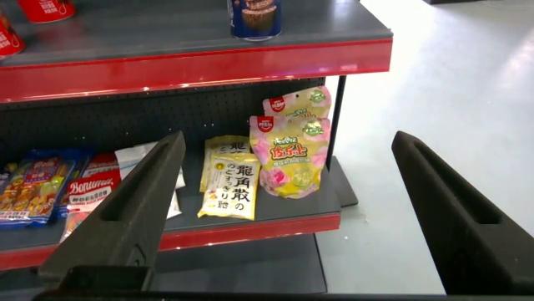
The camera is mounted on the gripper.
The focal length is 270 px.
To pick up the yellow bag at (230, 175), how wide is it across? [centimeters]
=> 12.3 cm
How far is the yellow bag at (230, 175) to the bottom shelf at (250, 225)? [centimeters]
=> 13.9 cm
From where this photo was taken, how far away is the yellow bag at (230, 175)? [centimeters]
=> 69.9 cm
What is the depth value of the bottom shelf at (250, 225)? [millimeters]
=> 636 mm
